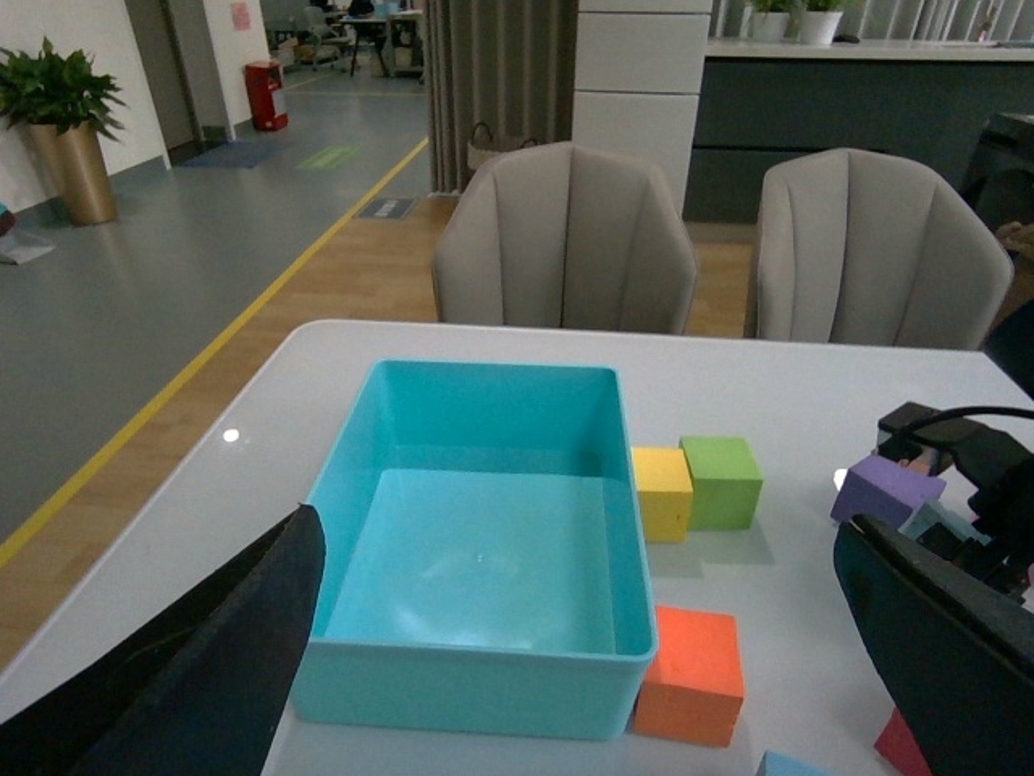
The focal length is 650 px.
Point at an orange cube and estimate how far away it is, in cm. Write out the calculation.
Location: (690, 695)
Endpoints: (683, 739), (704, 613)
Apparent size = √((704 − 683)² + (739 − 613)²) = 128 px
Actual size ≈ 8.0 cm
Distance = focal length × actual size / apparent size = 650 × 8.0 / 128 = 40.6 cm
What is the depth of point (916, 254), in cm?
104.6
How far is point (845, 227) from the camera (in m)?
1.055
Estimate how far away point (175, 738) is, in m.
0.065
